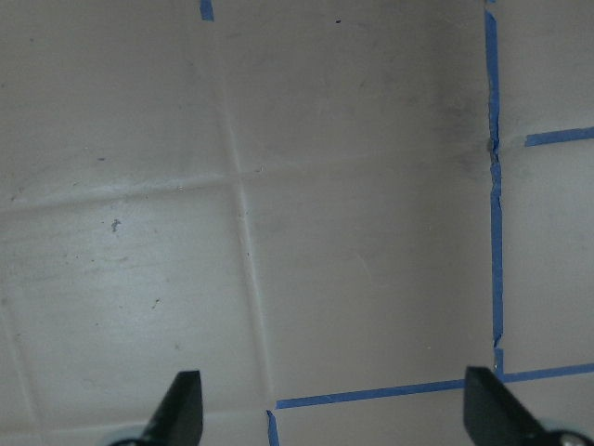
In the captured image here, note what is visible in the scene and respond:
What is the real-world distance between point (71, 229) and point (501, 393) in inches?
15.67

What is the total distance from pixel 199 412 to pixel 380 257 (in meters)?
0.30

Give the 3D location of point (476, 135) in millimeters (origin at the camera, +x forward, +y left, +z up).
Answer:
(390, -161, 79)

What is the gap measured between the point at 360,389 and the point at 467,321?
129 millimetres

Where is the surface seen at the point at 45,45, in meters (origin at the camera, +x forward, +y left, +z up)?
(0.372, 0.220, 0.154)

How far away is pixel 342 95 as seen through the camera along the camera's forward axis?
0.38 metres

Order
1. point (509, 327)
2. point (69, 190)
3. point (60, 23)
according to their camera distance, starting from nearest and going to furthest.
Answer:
point (60, 23), point (69, 190), point (509, 327)

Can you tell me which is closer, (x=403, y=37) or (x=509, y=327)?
(x=403, y=37)

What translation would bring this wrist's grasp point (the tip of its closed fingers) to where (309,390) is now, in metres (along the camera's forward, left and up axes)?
(0.289, 0.001, -0.116)

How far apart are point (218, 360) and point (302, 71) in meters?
0.29

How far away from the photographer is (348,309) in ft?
1.41

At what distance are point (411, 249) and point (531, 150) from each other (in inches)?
5.53

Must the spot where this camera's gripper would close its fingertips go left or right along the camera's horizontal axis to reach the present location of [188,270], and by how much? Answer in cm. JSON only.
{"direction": "left", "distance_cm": 11.8}

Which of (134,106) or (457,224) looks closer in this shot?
(134,106)

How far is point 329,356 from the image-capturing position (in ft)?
1.44

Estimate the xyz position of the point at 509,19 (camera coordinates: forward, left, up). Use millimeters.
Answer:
(368, -180, 175)

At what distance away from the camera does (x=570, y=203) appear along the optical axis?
1.327 ft

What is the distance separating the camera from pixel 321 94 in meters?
0.38

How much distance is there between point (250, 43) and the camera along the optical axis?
373 millimetres

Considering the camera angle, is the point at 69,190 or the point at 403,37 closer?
the point at 403,37

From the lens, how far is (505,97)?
1.256 ft

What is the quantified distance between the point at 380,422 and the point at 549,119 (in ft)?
1.12

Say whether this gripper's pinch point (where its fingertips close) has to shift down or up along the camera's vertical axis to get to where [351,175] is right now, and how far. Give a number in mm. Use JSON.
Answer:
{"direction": "up", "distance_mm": 102}

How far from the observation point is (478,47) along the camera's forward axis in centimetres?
37.4

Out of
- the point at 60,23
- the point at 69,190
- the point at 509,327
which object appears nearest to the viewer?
the point at 60,23

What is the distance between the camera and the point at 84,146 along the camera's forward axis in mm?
392

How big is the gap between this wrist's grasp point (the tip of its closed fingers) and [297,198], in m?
0.26
